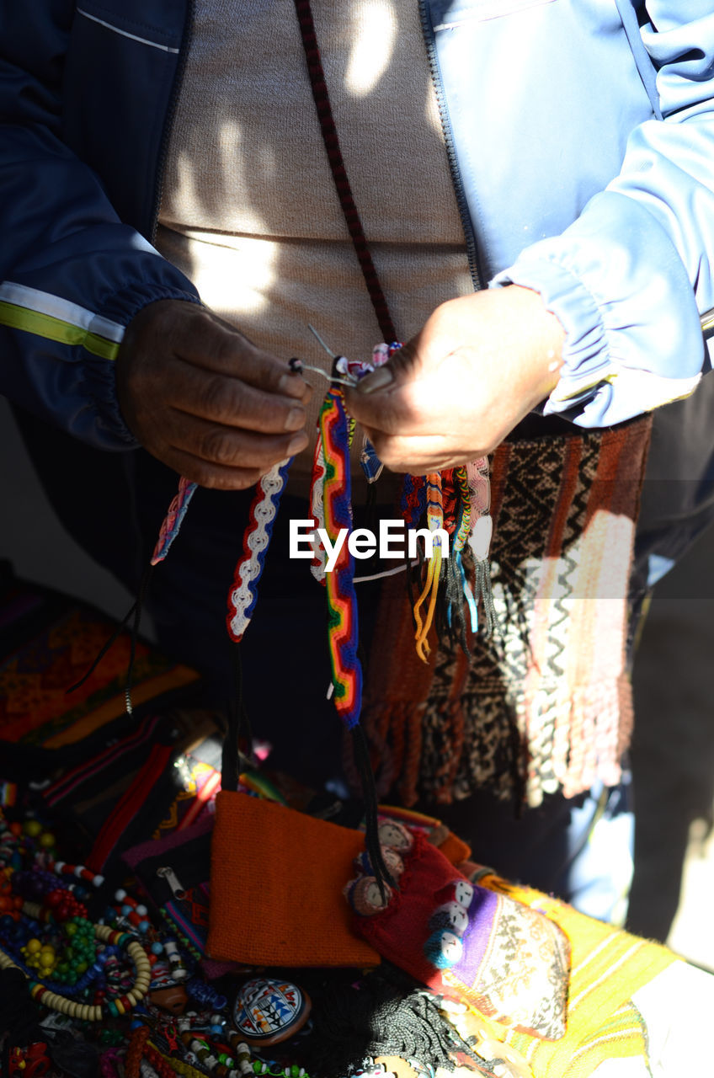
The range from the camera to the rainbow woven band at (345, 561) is 72.8 cm.
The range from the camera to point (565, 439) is 87.2 cm.
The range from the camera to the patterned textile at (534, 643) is 94.3 cm.
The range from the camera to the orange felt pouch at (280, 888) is 81.5 cm.
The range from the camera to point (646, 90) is 77.7 cm.
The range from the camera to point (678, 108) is 76.5 cm.
